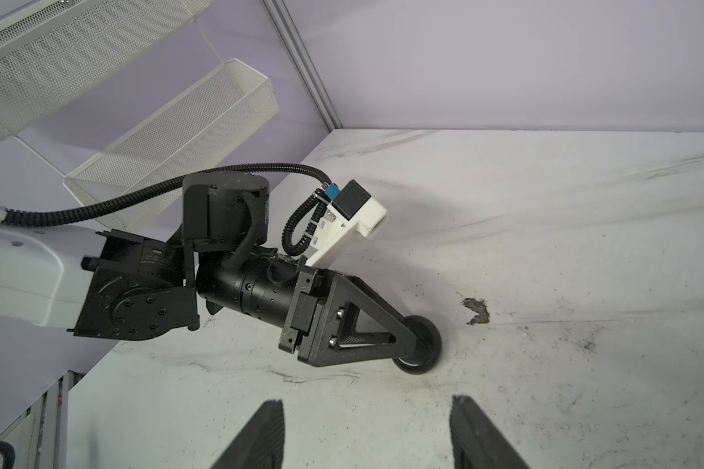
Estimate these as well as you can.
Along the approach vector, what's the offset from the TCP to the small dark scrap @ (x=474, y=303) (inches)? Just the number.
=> 7.1
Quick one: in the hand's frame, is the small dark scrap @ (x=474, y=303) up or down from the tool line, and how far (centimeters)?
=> 9.5 down
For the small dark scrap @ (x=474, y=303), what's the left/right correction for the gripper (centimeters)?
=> 10.8 right
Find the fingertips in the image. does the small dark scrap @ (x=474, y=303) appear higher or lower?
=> higher
